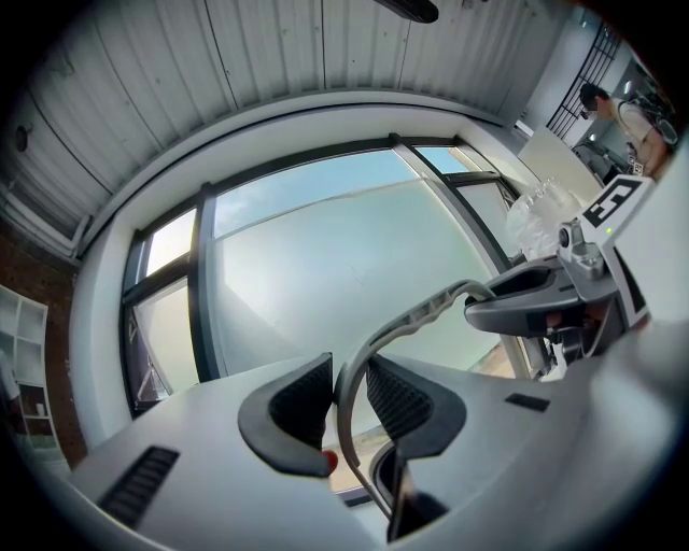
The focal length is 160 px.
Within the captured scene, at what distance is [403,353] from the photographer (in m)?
0.663

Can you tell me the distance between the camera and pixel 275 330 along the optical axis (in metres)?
0.695

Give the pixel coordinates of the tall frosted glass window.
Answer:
[324, 270]

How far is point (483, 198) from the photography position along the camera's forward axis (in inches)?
39.79

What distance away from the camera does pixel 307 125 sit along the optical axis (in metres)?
0.917

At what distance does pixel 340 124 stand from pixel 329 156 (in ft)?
0.890

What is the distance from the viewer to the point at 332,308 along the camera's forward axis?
0.739m

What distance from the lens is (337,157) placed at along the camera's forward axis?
1.167 meters

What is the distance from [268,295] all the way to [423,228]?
94.3 centimetres

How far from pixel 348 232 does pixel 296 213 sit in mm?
347

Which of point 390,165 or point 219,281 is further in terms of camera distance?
point 390,165

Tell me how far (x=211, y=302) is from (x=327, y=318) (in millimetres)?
630

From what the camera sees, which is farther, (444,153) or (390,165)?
(444,153)

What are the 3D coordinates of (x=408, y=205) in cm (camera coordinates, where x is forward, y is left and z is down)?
(97.0, -40.7, -43.5)

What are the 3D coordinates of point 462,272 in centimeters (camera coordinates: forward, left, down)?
(81.0, -66.5, 0.6)

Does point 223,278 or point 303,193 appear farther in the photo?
point 303,193

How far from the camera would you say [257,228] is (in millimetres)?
897

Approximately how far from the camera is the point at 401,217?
92.8cm
